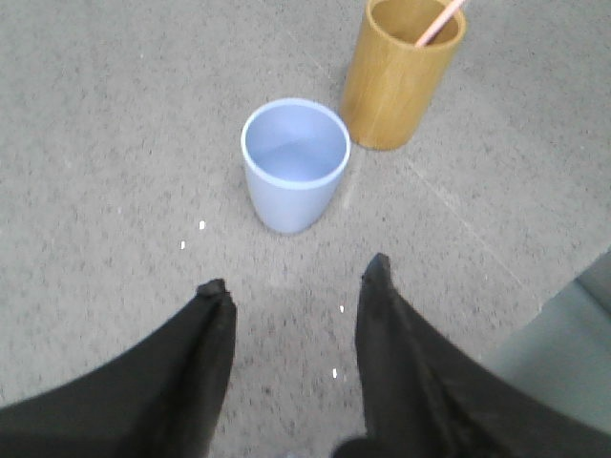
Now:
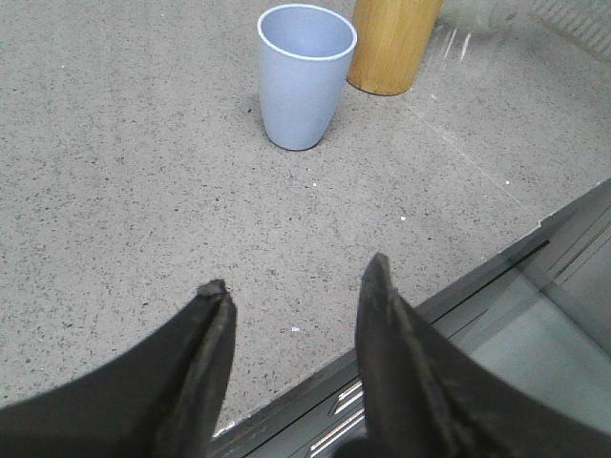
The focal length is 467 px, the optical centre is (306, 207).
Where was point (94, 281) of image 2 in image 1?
hidden
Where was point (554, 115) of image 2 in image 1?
[565, 162]
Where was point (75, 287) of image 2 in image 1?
hidden
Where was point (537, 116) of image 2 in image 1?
[547, 165]
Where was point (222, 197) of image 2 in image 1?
hidden
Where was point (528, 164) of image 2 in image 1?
[533, 232]
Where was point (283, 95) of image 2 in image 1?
[273, 205]
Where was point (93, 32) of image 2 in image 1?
[71, 89]
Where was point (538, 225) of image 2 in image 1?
[539, 311]
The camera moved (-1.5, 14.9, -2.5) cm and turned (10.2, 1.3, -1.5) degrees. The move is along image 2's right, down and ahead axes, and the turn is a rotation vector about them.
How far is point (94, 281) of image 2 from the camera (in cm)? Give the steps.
In image 1: hidden, so can't triangulate
Depth by eye ≈ 32.4 cm
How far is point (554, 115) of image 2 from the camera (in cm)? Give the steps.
In image 1: (565, 162)
Lens distortion: small
Corrected for the turn = (565, 162) rotated by (-10.2, -1.3, 1.5) degrees = (551, 252)
Disparity in y = 252 − 115 = 137 px
Pixels from centre = 252 − 207 = 45 px
Depth = (focal length × move down − pixels from centre × move ahead) ÷ disparity = (467 × 14.9 − 45 × (-2.5)) ÷ 137 = (6958.3 − (-112.5)) ÷ 137 = 7070.8 ÷ 137 = 51.6 cm
